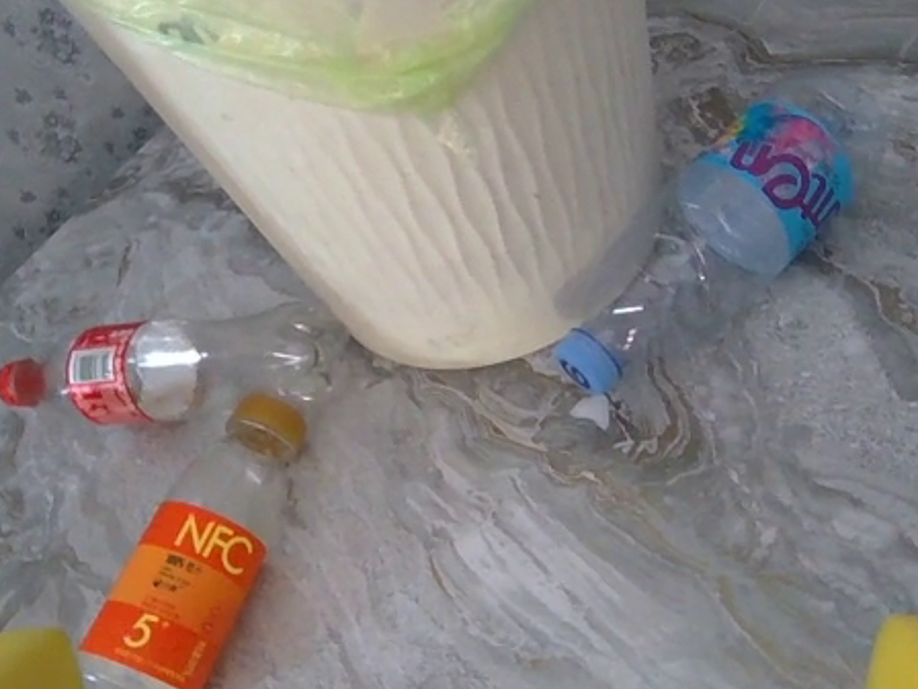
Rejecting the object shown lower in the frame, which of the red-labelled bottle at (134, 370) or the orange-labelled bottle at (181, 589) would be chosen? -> the red-labelled bottle
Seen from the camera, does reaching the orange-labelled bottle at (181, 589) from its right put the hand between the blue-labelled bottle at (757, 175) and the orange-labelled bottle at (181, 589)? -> yes
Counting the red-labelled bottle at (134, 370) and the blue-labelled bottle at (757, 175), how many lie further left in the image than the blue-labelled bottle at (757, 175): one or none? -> one
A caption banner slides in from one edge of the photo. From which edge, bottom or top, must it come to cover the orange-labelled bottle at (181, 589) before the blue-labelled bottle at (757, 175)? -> bottom
